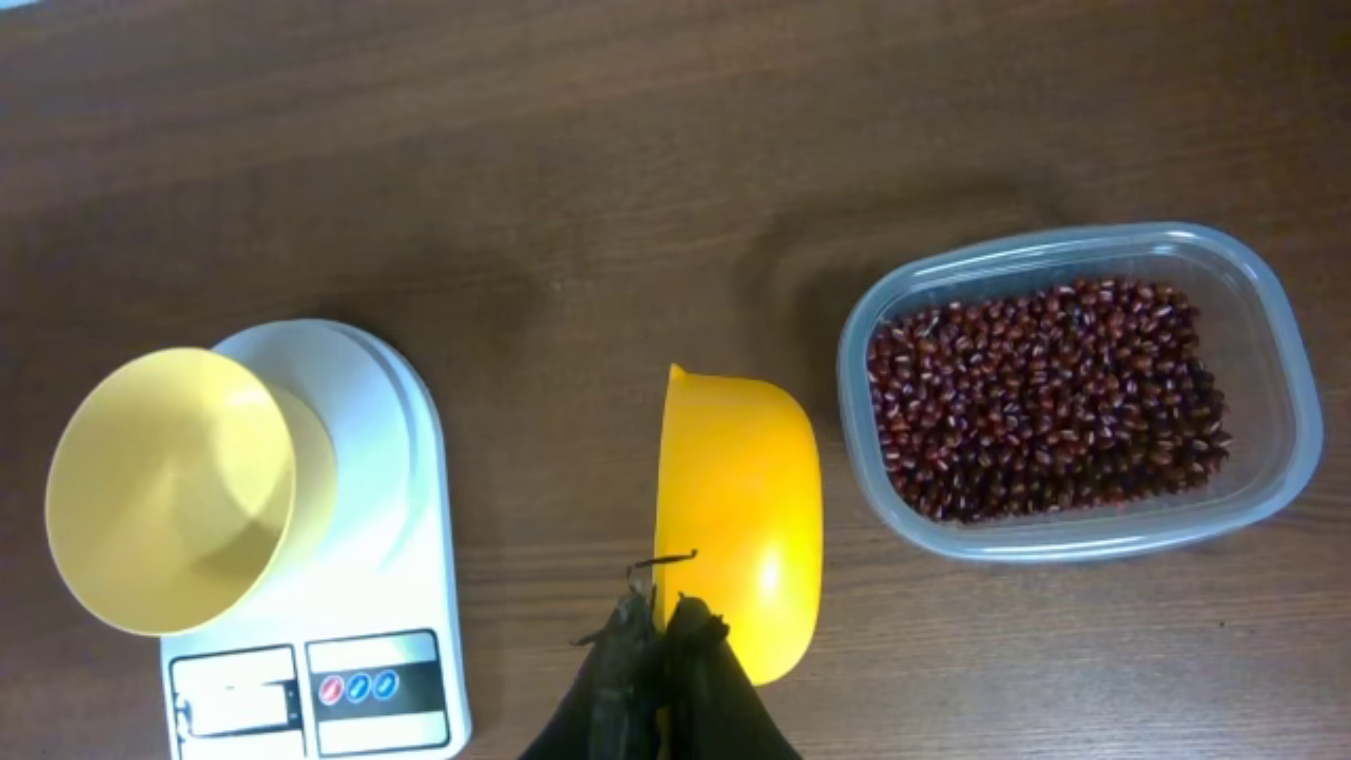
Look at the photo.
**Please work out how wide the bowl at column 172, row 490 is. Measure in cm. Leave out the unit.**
12.2

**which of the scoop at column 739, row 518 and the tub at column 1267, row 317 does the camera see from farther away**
tub

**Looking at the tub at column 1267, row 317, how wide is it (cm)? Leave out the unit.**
16.5

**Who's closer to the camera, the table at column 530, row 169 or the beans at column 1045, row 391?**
beans

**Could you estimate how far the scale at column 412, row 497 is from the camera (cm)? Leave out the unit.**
32.8

